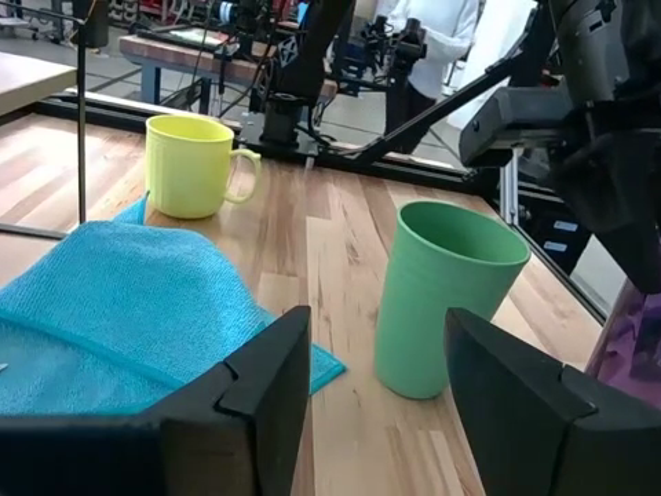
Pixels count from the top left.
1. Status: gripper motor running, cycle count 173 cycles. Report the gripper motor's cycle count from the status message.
The gripper motor's cycle count is 173 cycles.
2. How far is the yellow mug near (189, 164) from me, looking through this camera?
0.441 m
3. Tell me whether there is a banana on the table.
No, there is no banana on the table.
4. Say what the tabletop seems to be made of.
The tabletop seems to be made of wood.
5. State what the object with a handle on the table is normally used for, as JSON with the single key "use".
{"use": "holding drinks"}
